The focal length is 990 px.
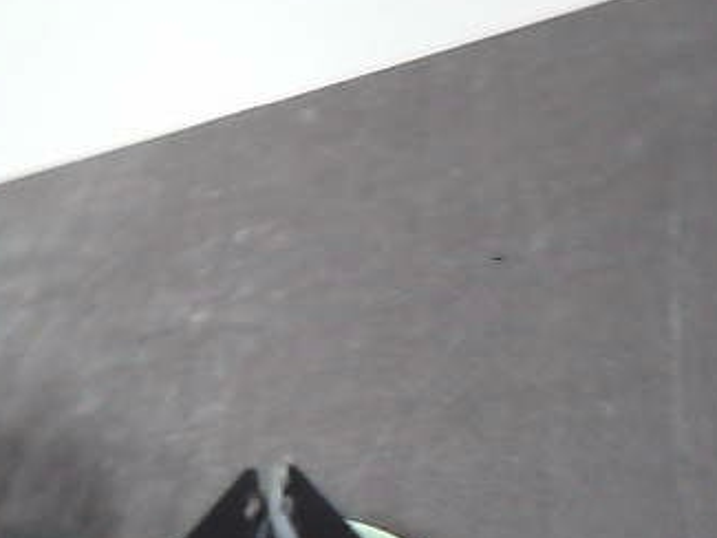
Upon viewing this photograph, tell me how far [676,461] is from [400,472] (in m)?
0.119

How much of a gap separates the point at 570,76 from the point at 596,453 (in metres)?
0.339

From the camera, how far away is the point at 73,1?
2.586 ft

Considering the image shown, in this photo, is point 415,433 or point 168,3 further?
point 168,3

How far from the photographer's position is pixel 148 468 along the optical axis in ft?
1.696

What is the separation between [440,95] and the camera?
0.741 metres

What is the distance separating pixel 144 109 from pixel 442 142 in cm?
29.1

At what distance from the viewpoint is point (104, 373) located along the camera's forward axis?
0.598m

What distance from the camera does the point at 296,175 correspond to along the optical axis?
2.353ft

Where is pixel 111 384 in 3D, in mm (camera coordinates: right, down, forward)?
(-149, 70, 588)

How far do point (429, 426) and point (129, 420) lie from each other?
18.1 cm

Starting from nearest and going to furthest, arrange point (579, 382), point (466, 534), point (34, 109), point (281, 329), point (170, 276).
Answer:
point (466, 534), point (579, 382), point (281, 329), point (170, 276), point (34, 109)

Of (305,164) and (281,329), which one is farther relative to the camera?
(305,164)

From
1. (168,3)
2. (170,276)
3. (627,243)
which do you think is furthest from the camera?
(168,3)

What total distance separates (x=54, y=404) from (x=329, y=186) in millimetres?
237

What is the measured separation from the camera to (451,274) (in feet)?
1.862

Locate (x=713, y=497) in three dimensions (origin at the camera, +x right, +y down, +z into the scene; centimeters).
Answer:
(13.8, 9.0, 40.2)

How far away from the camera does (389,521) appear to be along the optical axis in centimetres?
44.1

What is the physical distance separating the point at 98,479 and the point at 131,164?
36.8 centimetres

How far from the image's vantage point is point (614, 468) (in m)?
0.427

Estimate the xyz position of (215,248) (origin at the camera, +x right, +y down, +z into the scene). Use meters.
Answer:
(-0.098, -0.014, 0.673)

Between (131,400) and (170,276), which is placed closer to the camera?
(131,400)

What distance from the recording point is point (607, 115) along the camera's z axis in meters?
0.644
